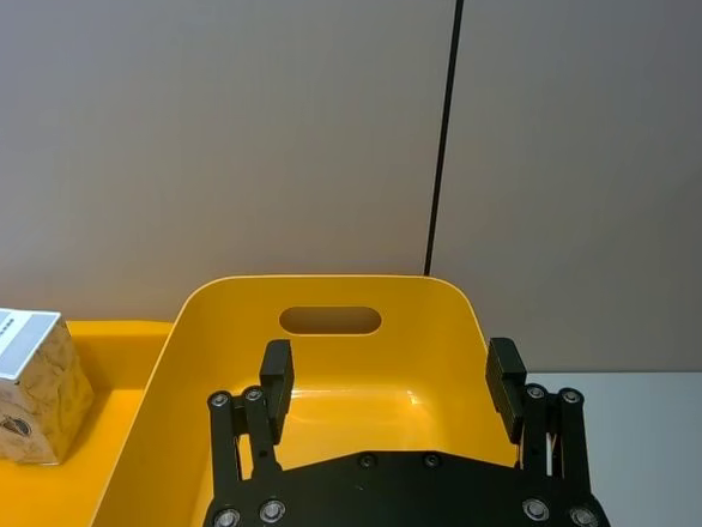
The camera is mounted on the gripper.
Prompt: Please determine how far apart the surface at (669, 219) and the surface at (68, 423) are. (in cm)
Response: 46.7 centimetres

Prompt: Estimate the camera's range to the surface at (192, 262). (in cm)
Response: 35.7 centimetres

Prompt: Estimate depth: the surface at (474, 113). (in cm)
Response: 28.4 centimetres

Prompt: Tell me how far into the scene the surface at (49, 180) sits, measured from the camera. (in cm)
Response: 31.5 centimetres

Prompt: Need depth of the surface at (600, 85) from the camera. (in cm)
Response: 27.2 centimetres

